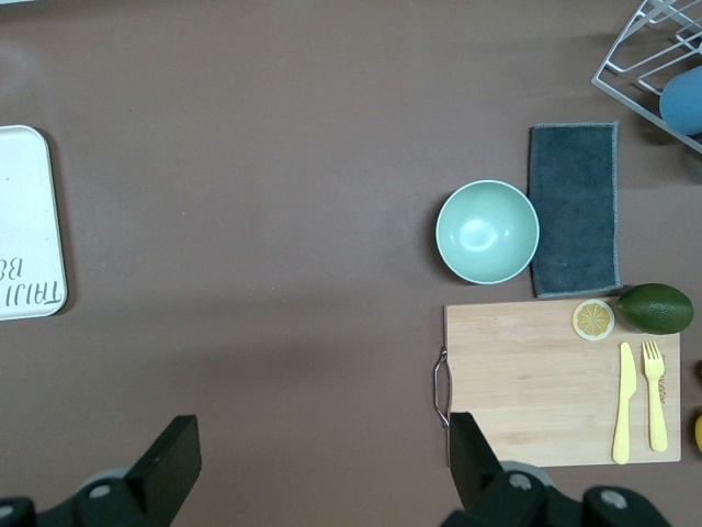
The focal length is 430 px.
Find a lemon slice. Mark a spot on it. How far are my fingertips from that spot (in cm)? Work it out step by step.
Where the fingertips would meet: at (325, 419), depth ≈ 16.4 cm
Lemon slice: at (593, 317), depth ≈ 58.7 cm
Forward = object depth - fingertip depth = 58.7 - 16.4 = 42.3 cm
Right of the fingertips ≈ 34.5 cm
Down from the fingertips ≈ 1.3 cm
Total distance = sqrt(forward^2 + right^2 + down^2) = sqrt(42.3^2 + 34.5^2 + 1.3^2) = 54.6 cm
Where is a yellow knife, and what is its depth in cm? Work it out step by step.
Pixel: (627, 370)
Opposite edges: (620, 463), (629, 346)
Size in pixels = sqrt((629 - 620)^2 + (463 - 346)^2) = 117 px
Actual size ≈ 16.7 cm
Distance from the camera = focal length * actual size / size in pixels = 430 * 16.7 / 117 = 61.4 cm
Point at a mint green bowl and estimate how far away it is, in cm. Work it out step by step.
Pixel: (488, 222)
Opposite edges: (436, 232), (539, 232)
Size in pixels = 539 - 436 = 103 px
Actual size ≈ 13.2 cm
Distance from the camera = focal length * actual size / size in pixels = 430 * 13.2 / 103 = 55.1 cm
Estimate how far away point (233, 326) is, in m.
0.599
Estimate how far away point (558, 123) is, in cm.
58.8
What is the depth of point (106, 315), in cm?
59.7
